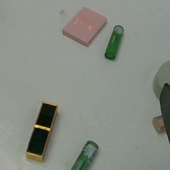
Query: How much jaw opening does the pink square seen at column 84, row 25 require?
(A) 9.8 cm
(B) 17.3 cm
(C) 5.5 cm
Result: C
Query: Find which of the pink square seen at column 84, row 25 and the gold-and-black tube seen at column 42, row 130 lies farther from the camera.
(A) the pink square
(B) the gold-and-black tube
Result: A
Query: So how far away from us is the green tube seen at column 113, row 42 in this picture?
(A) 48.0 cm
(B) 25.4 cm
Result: A
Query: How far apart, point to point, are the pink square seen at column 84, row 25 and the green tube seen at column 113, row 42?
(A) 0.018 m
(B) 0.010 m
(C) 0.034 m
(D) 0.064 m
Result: D
